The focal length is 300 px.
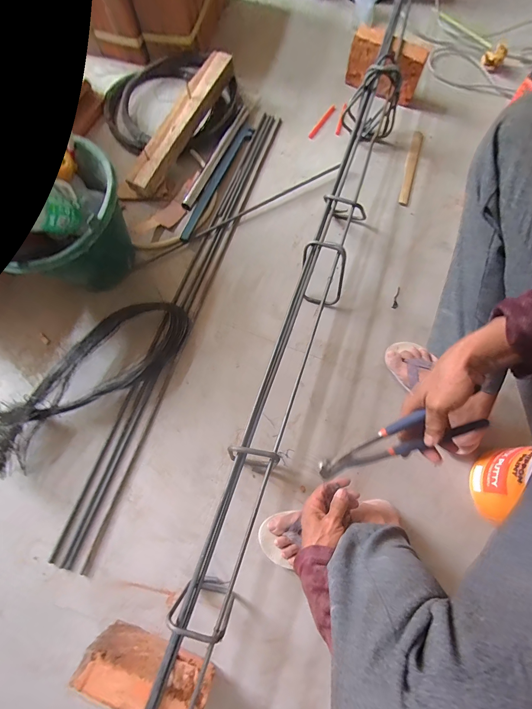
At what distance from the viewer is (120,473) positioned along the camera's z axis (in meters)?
0.586

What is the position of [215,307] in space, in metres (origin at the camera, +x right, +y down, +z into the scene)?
(-0.107, -0.092, 0.687)

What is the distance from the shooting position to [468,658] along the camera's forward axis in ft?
0.449

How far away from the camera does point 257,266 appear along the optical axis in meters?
0.734

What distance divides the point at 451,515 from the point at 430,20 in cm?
139.5

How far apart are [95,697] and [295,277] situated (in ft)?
2.664

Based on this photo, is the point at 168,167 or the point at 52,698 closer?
the point at 52,698

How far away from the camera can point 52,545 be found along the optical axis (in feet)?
1.799

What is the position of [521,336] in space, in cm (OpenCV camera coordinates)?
(26.3, -1.4, 30.4)

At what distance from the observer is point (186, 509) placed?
0.557 metres

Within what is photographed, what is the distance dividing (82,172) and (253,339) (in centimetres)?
47.0

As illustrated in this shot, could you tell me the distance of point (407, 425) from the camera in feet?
1.194

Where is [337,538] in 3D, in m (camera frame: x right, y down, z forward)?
(0.099, 0.255, 0.380)

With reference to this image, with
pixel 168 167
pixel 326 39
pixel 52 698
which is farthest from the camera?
pixel 326 39

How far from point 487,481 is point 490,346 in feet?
1.112

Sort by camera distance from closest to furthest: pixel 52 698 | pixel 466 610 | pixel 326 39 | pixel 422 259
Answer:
pixel 466 610 → pixel 52 698 → pixel 422 259 → pixel 326 39

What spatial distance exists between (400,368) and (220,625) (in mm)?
541

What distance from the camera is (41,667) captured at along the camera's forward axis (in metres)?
0.477

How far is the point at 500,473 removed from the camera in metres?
0.483

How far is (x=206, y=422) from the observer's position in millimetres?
612

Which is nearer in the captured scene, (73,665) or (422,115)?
(73,665)

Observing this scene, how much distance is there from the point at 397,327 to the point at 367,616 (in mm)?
585
